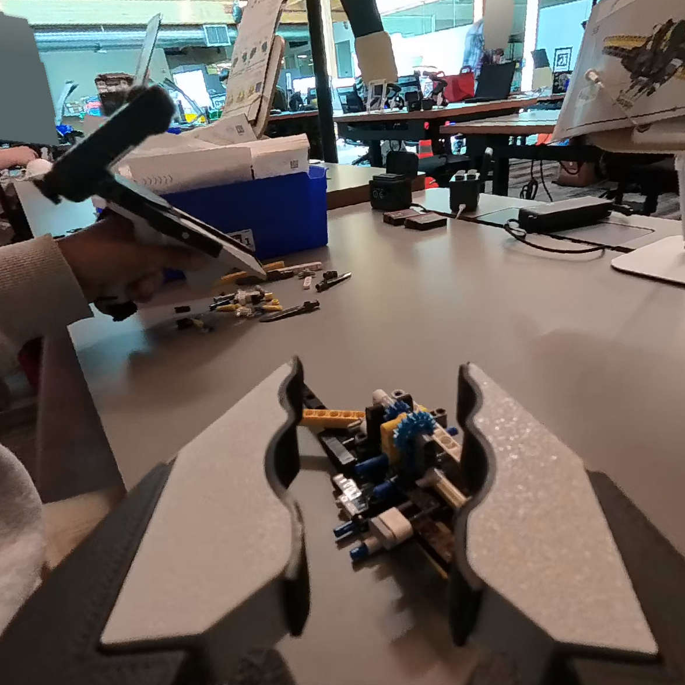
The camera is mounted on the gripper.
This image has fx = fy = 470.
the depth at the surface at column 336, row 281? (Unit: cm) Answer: 56.7 cm.
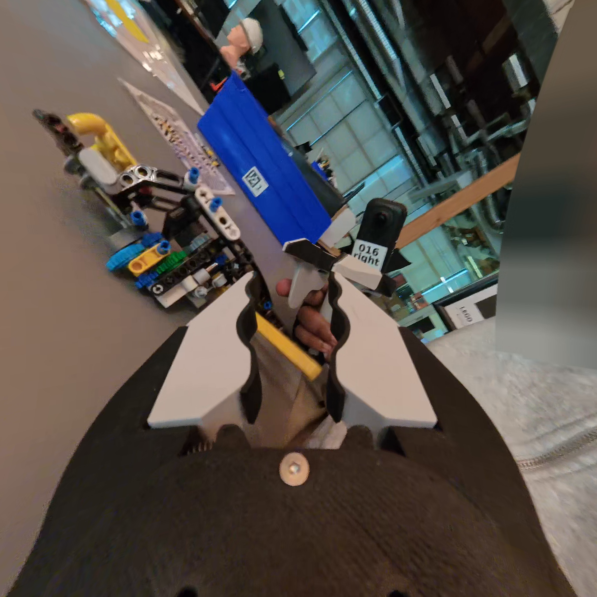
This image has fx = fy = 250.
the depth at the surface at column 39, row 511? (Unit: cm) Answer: 7.9 cm.
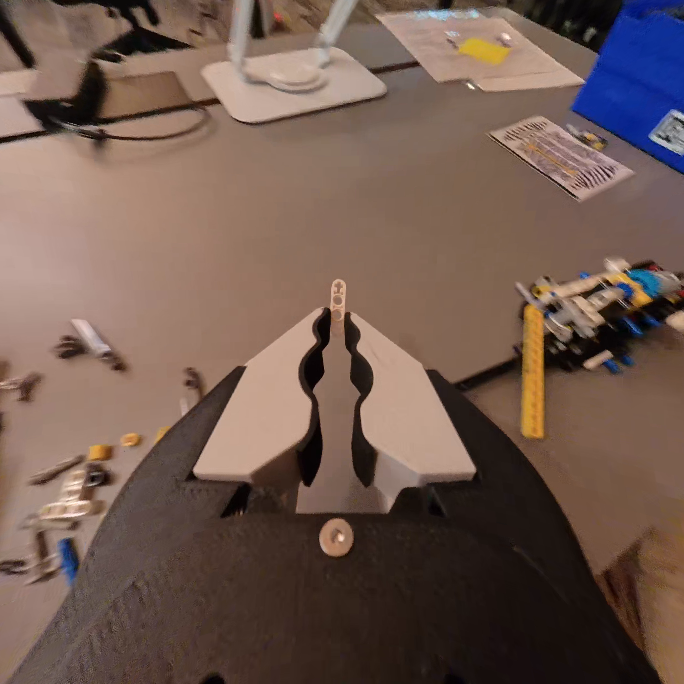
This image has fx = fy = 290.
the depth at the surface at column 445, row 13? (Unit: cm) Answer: 56.8 cm.
